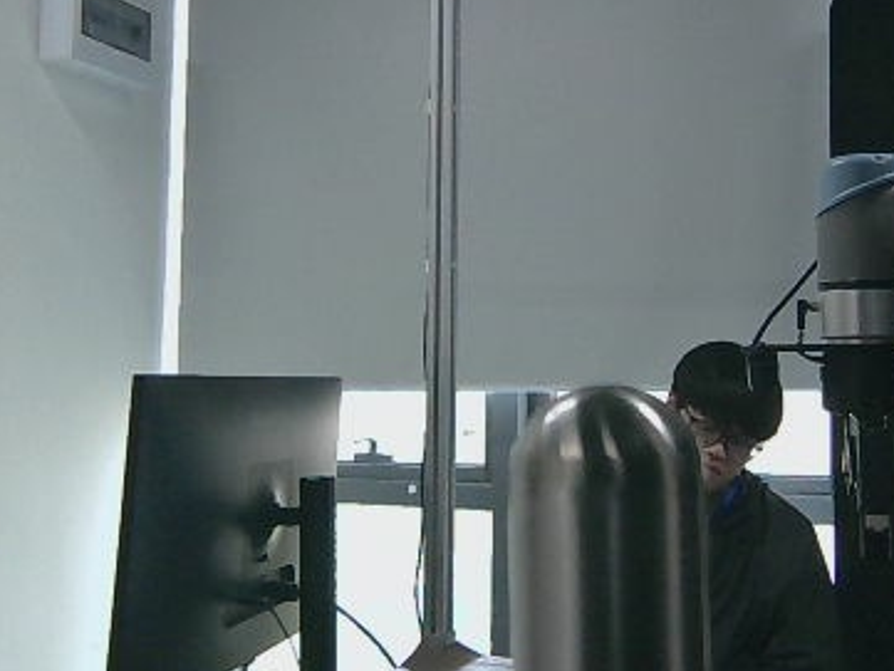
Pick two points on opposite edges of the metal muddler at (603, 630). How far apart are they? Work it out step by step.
True size ~ 2.1 cm
Edges: (514, 634), (705, 626)
Apparent size = sqrt((705 - 514)**2 + (634 - 626)**2) = 191 px
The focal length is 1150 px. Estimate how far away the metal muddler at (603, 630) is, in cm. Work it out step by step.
Depth = focal length * true size / apparent size = 1150 * 2.1 / 191 = 12.6 cm
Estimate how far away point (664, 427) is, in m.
0.128
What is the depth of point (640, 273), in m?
2.557
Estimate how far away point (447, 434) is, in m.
1.455
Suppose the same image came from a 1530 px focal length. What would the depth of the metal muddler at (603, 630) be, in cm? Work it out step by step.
Depth = focal length * true size / apparent size = 1530 * 2.1 / 191 = 16.8 cm
